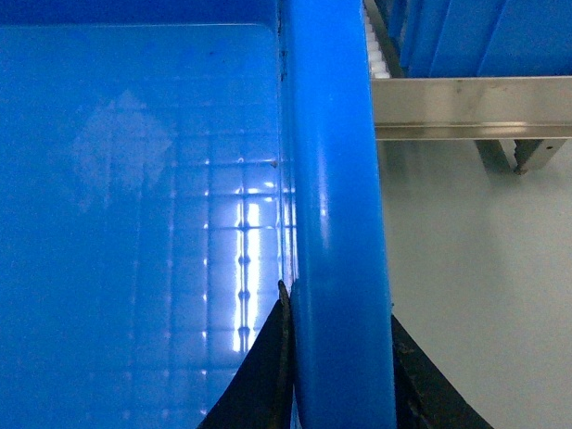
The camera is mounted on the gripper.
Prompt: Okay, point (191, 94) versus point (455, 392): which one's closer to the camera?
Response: point (455, 392)

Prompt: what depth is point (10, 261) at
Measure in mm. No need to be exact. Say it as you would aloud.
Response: two hundred twenty-three millimetres

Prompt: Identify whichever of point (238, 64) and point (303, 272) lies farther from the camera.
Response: point (238, 64)

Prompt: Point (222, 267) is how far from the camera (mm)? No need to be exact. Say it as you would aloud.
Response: two hundred twenty-five millimetres

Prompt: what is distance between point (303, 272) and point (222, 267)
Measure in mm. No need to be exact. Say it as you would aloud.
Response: one hundred sixty-four millimetres

